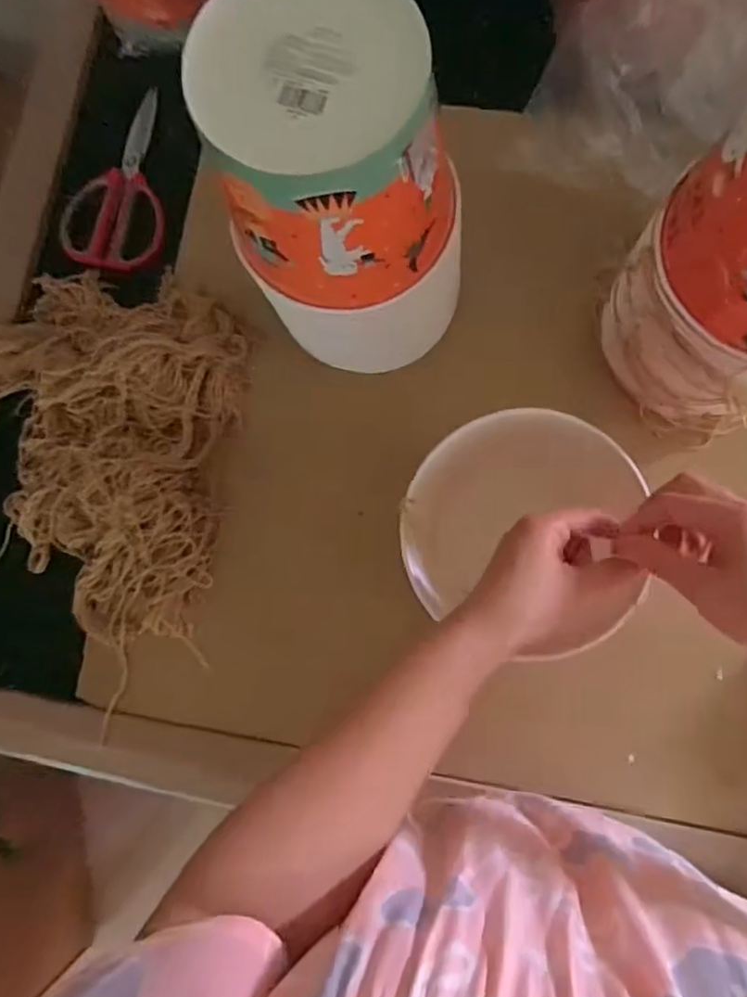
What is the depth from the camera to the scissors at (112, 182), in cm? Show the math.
Edge pixels: (146, 92), (155, 257)
Real size across the view ~ 15.6 cm
Size in pixels = sqrt((155 - 146)**2 + (257 - 92)**2) = 165 px
Focal length ~ 660 px
Distance = focal length * real size / size in pixels = 660 * 15.6 / 165 = 62.4 cm
